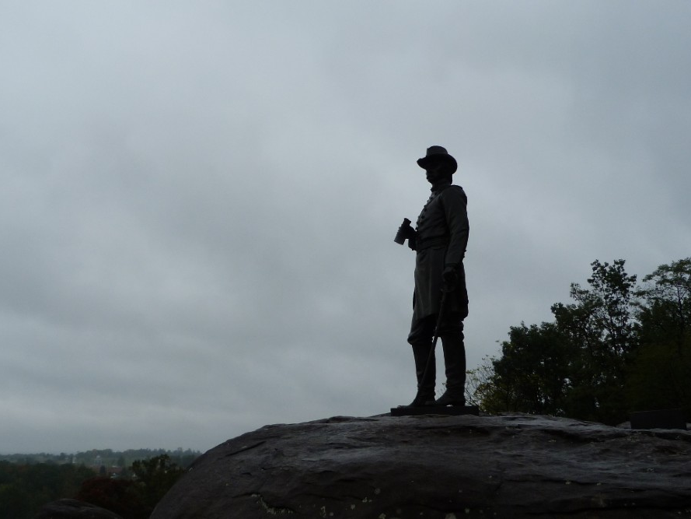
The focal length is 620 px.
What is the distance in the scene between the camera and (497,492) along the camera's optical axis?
15.1ft

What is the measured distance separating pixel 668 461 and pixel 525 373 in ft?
102

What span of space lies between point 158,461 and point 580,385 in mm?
26163

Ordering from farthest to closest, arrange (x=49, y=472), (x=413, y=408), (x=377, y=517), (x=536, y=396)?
(x=49, y=472) → (x=536, y=396) → (x=413, y=408) → (x=377, y=517)

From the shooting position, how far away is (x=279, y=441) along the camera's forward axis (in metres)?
6.23

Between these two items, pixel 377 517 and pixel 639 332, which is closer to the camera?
pixel 377 517

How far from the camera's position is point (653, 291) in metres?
37.8

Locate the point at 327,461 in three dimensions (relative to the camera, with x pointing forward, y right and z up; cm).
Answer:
(537, -16, -175)

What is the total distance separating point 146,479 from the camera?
3943 cm

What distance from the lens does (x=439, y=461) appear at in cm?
502

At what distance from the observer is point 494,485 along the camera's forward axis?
4667 mm

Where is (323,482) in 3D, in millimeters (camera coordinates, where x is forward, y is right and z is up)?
(5111, -180, -1841)

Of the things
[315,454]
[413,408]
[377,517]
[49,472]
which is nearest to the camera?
[377,517]

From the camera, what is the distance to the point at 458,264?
732cm

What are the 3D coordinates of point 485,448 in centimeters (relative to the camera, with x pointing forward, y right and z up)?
(534, 120, -162)

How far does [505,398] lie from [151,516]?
30.4m

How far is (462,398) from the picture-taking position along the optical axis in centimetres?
709

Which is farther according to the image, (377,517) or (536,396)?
(536,396)

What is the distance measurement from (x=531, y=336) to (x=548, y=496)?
102 feet

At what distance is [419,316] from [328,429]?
74.9 inches

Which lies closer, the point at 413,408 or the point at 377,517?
the point at 377,517

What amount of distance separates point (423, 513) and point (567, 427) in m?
1.87

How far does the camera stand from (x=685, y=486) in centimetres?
429
